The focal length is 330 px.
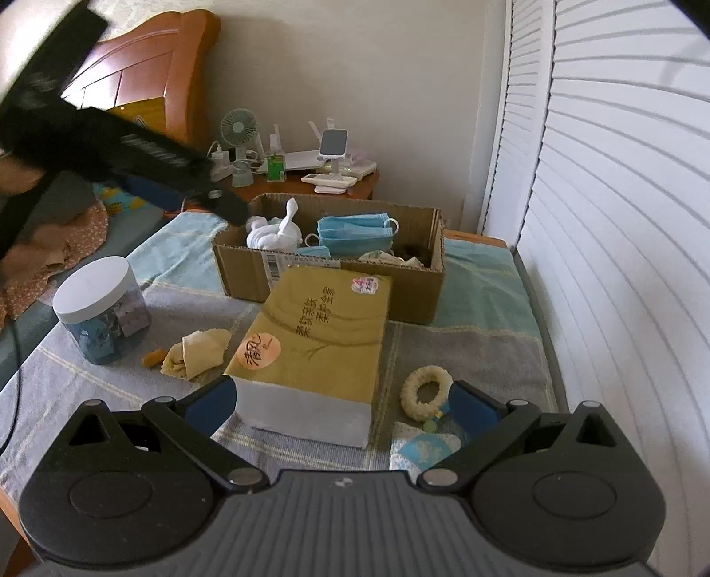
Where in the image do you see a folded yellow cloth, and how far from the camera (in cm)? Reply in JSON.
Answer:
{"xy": [200, 353], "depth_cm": 25.4}

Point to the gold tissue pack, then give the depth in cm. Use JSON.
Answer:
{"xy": [315, 337], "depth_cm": 21.8}

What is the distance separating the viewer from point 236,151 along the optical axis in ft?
2.55

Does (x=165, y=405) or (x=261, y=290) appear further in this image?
(x=261, y=290)

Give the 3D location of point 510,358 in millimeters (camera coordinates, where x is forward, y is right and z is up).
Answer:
(270, 150, -48)

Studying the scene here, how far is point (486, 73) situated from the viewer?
680 millimetres

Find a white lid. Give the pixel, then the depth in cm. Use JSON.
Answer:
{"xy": [93, 287], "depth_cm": 25.6}

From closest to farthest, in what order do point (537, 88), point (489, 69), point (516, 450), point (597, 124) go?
point (516, 450) → point (597, 124) → point (537, 88) → point (489, 69)

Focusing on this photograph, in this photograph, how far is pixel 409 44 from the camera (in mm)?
698

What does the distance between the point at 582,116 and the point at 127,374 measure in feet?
1.75

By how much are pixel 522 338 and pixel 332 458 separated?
21.3 centimetres

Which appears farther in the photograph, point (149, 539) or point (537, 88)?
point (537, 88)

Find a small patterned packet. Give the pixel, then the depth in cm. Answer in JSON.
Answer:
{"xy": [422, 448], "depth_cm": 19.0}

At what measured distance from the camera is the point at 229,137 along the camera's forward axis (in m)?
0.75

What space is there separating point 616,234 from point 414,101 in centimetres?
79.9

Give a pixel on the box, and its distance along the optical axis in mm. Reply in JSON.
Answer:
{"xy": [329, 275], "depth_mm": 275}

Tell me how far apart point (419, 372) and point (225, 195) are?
191 millimetres

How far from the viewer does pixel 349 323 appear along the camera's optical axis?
23.0 centimetres

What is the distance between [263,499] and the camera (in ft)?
0.16

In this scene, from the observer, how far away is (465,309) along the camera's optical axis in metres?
0.33

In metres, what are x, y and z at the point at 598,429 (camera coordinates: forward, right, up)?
(0.064, 0.068, -0.033)

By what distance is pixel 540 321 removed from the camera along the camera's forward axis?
33.5cm

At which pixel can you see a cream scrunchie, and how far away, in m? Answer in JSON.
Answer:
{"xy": [426, 386], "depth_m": 0.255}
